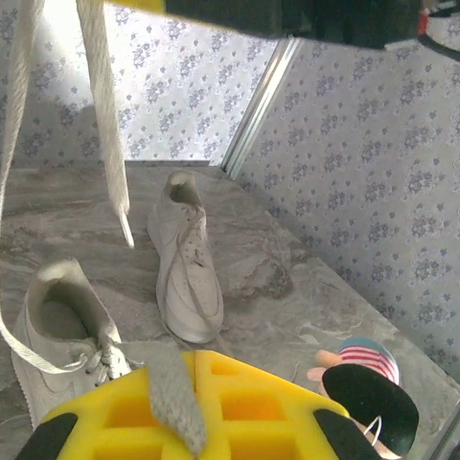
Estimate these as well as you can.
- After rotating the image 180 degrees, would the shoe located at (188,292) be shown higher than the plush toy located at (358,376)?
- no
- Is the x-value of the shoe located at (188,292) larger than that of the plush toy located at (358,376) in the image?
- no
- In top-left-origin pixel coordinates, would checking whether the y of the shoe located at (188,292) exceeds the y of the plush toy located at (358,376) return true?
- no
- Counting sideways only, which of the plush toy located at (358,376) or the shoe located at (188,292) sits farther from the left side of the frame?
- the plush toy
